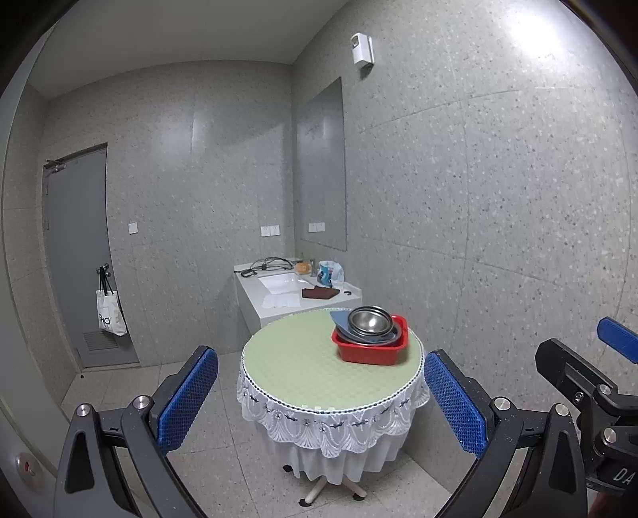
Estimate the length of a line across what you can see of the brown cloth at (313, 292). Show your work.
True span ≈ 21.1 cm
Edges: (301, 291), (337, 294)
Span in the image = sqrt((337 - 301)^2 + (294 - 291)^2) = 36 px
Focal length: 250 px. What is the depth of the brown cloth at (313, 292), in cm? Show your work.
Depth = focal length * true span / span in the image = 250 * 21.1 / 36 = 146.5 cm
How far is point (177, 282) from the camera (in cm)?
187.8
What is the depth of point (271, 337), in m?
0.834
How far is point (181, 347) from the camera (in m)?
2.009
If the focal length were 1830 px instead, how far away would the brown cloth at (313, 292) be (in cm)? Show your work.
Depth = focal length * true span / span in the image = 1830 * 21.1 / 36 = 1072.6 cm
